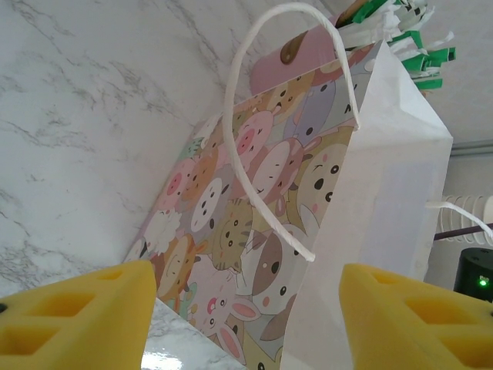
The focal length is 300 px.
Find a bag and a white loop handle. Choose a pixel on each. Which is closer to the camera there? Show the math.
Bag: at (232, 266), depth ~ 19.3 cm
White loop handle: at (274, 223), depth ~ 13.2 cm
Depths: 13.2 < 19.3
Answer: white loop handle
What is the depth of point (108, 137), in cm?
34.2
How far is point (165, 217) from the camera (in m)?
0.320
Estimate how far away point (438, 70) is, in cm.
33.1
